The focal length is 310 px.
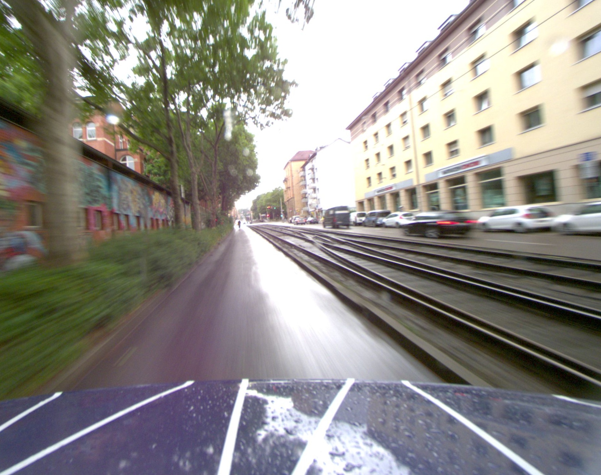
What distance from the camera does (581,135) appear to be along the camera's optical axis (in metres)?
20.3

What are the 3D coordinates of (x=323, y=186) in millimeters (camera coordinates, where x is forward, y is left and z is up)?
(80738, -4745, 12976)

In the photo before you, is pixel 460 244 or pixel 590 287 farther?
pixel 460 244

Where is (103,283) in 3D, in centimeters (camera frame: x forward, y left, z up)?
(443, 309, -73)

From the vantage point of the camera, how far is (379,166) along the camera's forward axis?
45.3 metres

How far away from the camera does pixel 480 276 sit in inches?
328

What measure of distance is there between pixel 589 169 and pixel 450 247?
32.0 feet

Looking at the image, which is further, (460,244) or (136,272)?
(460,244)

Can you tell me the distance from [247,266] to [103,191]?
8.38 meters

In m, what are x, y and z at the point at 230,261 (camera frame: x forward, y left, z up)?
(12.67, 3.04, -0.98)

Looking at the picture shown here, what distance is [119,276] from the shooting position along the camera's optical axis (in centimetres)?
553

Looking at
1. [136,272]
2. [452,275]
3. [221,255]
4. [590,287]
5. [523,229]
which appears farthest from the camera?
[523,229]

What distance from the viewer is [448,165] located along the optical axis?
31434 millimetres

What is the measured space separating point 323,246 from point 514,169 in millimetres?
16362

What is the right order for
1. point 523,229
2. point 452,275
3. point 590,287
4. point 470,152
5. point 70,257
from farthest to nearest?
point 470,152, point 523,229, point 452,275, point 590,287, point 70,257

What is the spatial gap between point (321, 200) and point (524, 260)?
72164 mm

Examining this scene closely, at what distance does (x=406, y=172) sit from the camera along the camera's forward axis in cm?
3866

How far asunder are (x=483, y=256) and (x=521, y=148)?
17.2 metres

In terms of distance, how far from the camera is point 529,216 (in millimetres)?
18515

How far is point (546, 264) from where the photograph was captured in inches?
353

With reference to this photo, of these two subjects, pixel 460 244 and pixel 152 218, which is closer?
pixel 460 244

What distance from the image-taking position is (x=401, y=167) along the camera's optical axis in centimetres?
3957

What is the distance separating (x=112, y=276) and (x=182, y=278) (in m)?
2.50
